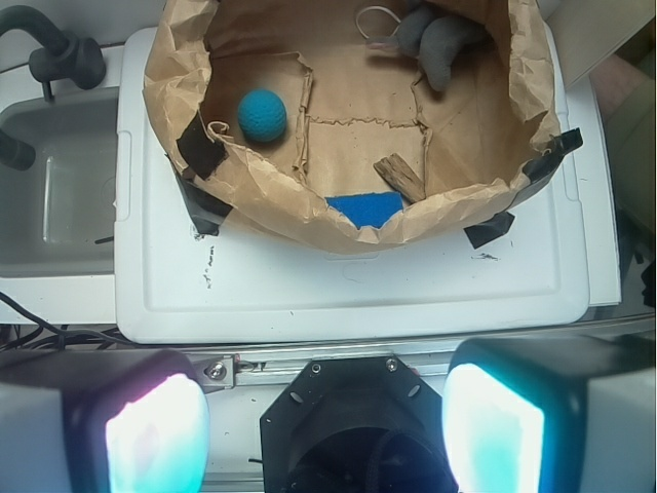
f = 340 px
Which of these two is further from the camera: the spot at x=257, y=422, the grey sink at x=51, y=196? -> grey sink at x=51, y=196
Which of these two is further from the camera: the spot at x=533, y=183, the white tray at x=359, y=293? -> white tray at x=359, y=293
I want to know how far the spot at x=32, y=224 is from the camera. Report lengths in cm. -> 32.1
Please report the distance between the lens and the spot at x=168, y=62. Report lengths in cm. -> 19.5
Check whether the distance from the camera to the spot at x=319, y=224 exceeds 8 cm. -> Yes
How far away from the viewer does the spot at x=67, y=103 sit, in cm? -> 32.6
